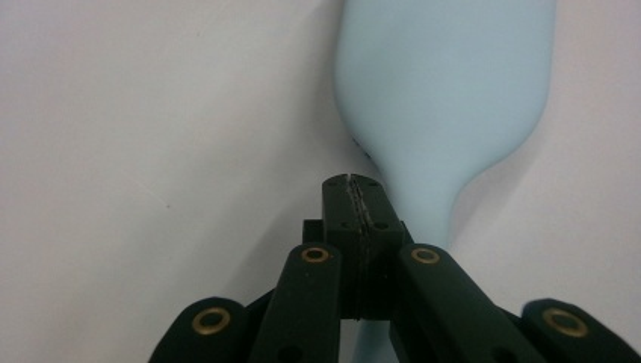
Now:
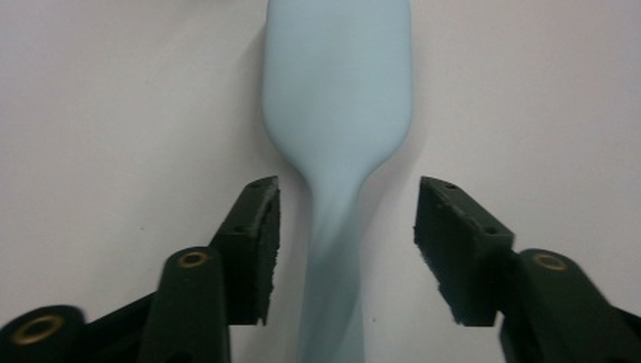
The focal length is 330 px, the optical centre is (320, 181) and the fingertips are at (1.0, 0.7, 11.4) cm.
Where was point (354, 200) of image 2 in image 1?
[450, 213]
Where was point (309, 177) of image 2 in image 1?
[390, 179]
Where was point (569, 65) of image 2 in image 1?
out of view
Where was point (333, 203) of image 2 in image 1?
[422, 214]
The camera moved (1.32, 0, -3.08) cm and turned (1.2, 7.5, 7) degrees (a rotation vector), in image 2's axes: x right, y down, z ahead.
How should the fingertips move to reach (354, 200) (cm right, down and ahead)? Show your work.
In image 1: (450, 213)
Lens distortion: small
With the camera's turn undone = (450, 213) rotated by (-1.2, -7.5, -7) degrees = (406, 206)
Shift in x = 406 - 354 = 52 px
Pixels from centre = 406 - 320 = 86 px
Depth = (focal length * move right - pixels from centre * move ahead) / shift = (330 * 1.32 - 86 * (-3.08)) / 52 = (435.6 - (-264.88)) / 52 = 700.48 / 52 = 13.5 cm
Right of the camera = (x - centre x) * depth / focal length = (354 - 320) * 13.5 / 330 = 1.4 cm
Down from the camera = (y - centre y) * depth / focal length = (200 - 181) * 13.5 / 330 = 0.8 cm
From the fingertips = (right, down, depth) - fingertips = (1.4, 0.8, 13.5) - (1.0, 0.7, 11.4) = (0.4, 0.1, 2.1) cm
Between the fingers? no
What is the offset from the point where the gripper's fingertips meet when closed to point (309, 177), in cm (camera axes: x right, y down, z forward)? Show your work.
In image 1: (390, 179)
Lens distortion: small
With the camera's turn undone = (390, 179) rotated by (-1.2, -7.5, -7) degrees = (346, 180)
Shift in x = 346 - 309 = 37 px
Pixels from centre = 346 - 320 = 26 px
Depth = (focal length * move right - pixels from centre * move ahead) / shift = (330 * 1.32 - 26 * (-3.08)) / 37 = (435.6 - (-80.08)) / 37 = 515.68 / 37 = 13.9 cm
Right of the camera = (x - centre x) * depth / focal length = (309 - 320) * 13.9 / 330 = -0.5 cm
Down from the camera = (y - centre y) * depth / focal length = (177 - 181) * 13.9 / 330 = -0.2 cm
From the fingertips = (right, down, depth) - fingertips = (-0.5, -0.2, 13.9) - (1.0, 0.7, 11.4) = (-1.5, -0.9, 2.5) cm
Between the fingers? no
